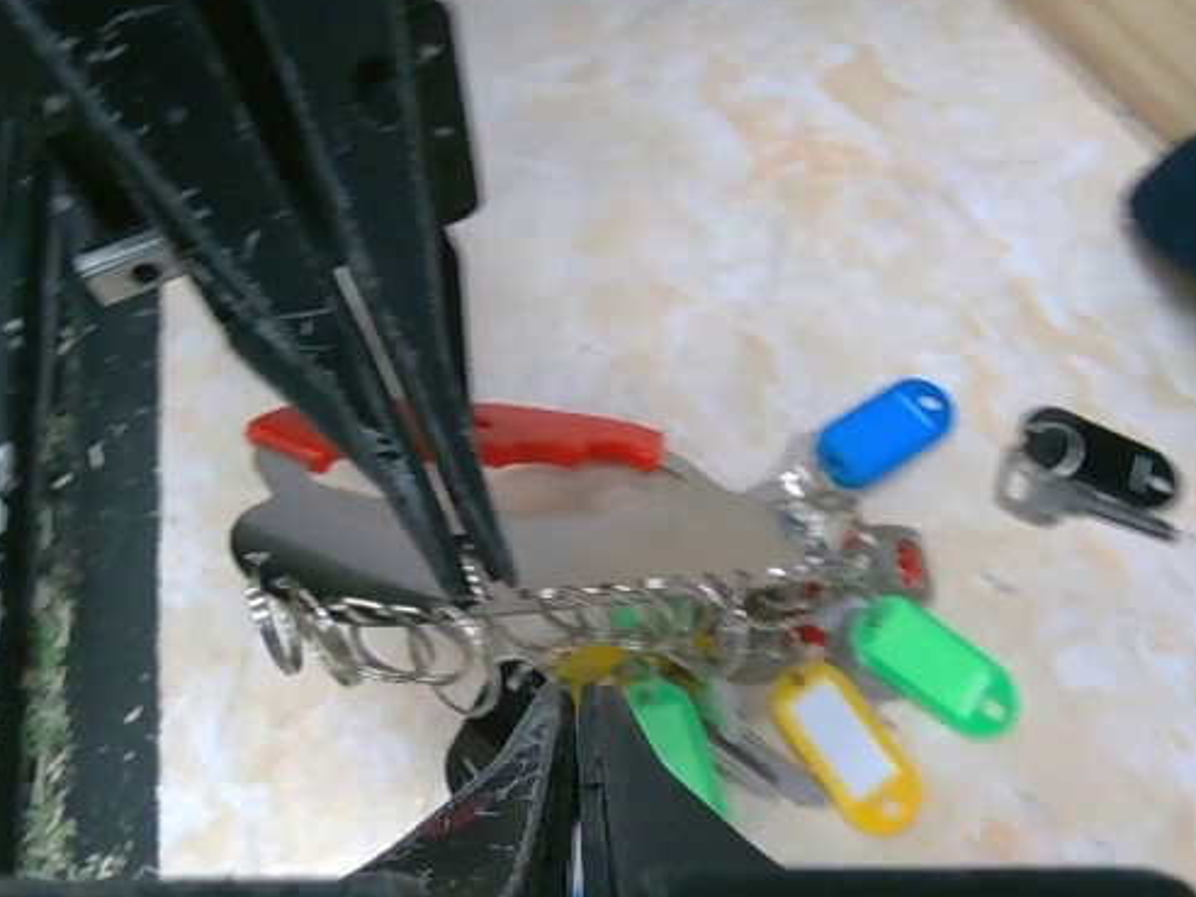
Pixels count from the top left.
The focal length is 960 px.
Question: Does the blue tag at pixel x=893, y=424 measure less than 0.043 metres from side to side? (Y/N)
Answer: Y

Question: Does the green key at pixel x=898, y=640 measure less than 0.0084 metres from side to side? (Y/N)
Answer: N

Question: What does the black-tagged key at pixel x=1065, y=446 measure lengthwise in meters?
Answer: 0.049 metres

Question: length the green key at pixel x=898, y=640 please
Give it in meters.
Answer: 0.050 metres

